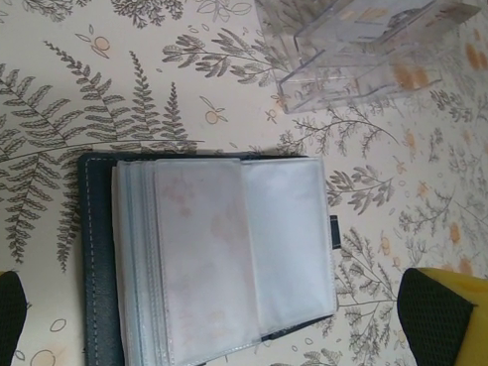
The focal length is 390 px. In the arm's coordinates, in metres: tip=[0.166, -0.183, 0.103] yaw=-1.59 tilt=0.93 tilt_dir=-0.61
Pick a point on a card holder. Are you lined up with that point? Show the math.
Card holder: at (95, 275)
Where the gripper would land if it went straight down: (83, 276)
Offset right in the image ≈ 0.005 m
Offset up in the image ≈ 0.000 m
Image right, in the arm's axes = (cos(yaw), sin(yaw)) = (cos(-1.59), sin(-1.59)) = (-0.019, -1.000)
Image up, in the arm's axes = (-sin(yaw), cos(yaw)) = (1.000, -0.019)
Move = offset right · image right + offset up · image up = 0.005 · (-0.019, -1.000) + 0.000 · (1.000, -0.019) = (0.000, -0.005) m
Goal = tip + move = (0.166, -0.183) + (0.000, -0.005) = (0.166, -0.188) m
Length of the move = √(0.000² + (-0.005)²) = 0.005 m
Lined up (within 0.02 m)? 0.005 < 0.02, so yes
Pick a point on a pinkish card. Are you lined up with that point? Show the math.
Pinkish card: at (199, 255)
Where the gripper would land if it went straight down: (83, 276)
Offset right in the image ≈ 0.054 m
Offset up in the image ≈ 0.008 m
Image right, in the arm's axes = (cos(yaw), sin(yaw)) = (cos(-1.59), sin(-1.59)) = (-0.019, -1.000)
Image up, in the arm's axes = (-sin(yaw), cos(yaw)) = (1.000, -0.019)
Move = offset right · image right + offset up · image up = 0.054 · (-0.019, -1.000) + 0.008 · (1.000, -0.019) = (0.007, -0.054) m
Goal = tip + move = (0.166, -0.183) + (0.007, -0.054) = (0.173, -0.237) m
Length of the move = √(0.007² + (-0.054)²) = 0.054 m
Lined up (within 0.02 m)? 0.054 ≥ 0.02, so no
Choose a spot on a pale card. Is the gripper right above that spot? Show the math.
Pale card: at (383, 12)
Where the gripper would land if it went straight down: (83, 276)
Offset right in the image ≈ 0.165 m
Offset up in the image ≈ 0.159 m
Image right, in the arm's axes = (cos(yaw), sin(yaw)) = (cos(-1.59), sin(-1.59)) = (-0.019, -1.000)
Image up, in the arm's axes = (-sin(yaw), cos(yaw)) = (1.000, -0.019)
Move = offset right · image right + offset up · image up = 0.165 · (-0.019, -1.000) + 0.159 · (1.000, -0.019) = (0.156, -0.168) m
Goal = tip + move = (0.166, -0.183) + (0.156, -0.168) = (0.322, -0.351) m
Length of the move = √(0.156² + (-0.168)²) = 0.229 m
Lined up (within 0.02 m)? 0.229 ≥ 0.02, so no
